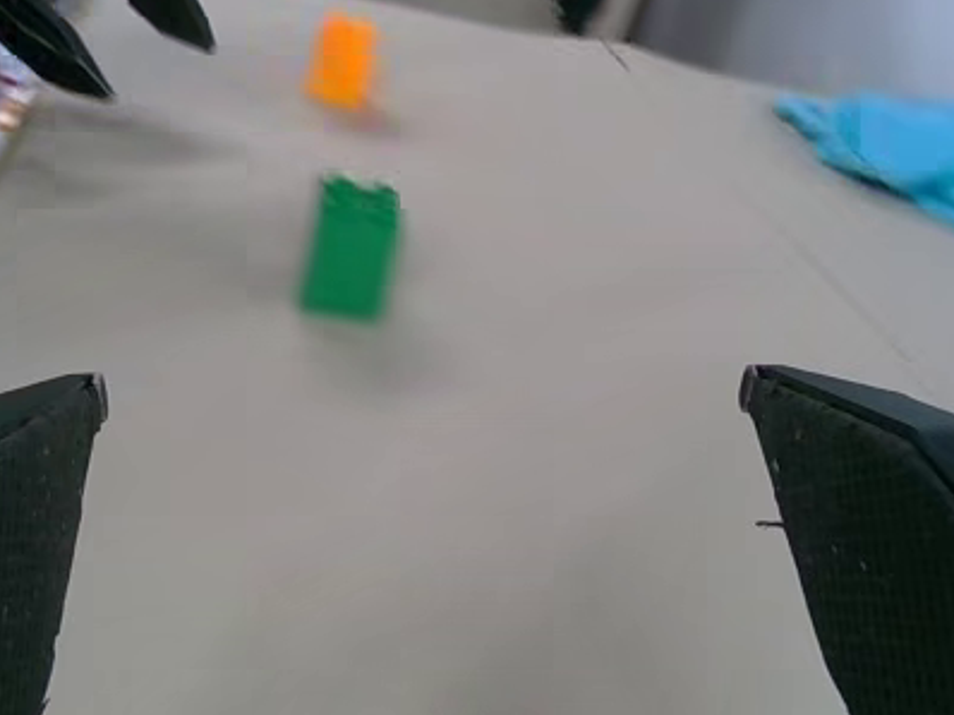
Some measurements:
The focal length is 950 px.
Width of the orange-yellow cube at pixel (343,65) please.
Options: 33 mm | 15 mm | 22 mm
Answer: 33 mm
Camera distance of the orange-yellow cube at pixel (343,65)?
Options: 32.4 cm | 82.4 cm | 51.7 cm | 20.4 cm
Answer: 51.7 cm
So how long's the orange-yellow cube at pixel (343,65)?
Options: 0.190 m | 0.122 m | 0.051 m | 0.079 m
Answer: 0.051 m
